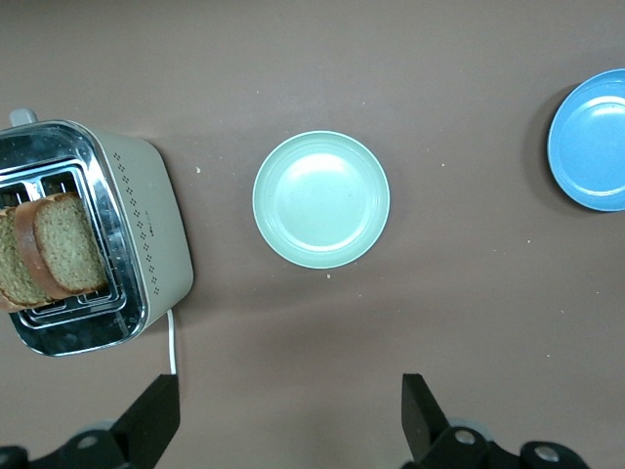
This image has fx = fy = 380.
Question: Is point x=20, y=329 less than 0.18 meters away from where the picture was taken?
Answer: Nope.

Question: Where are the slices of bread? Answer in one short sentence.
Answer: The slices of bread are resting on top of the toaster.

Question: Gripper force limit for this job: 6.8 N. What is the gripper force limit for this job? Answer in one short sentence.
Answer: The gripper force limit is 6.8 N.

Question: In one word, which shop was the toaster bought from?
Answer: Unknown

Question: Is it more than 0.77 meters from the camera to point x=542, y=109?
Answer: Nope.

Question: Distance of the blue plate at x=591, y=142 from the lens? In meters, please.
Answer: 0.543 meters.

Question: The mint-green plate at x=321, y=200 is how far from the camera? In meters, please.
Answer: 0.562 meters.

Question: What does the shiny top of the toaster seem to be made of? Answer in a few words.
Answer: Polished metal, likely chrome

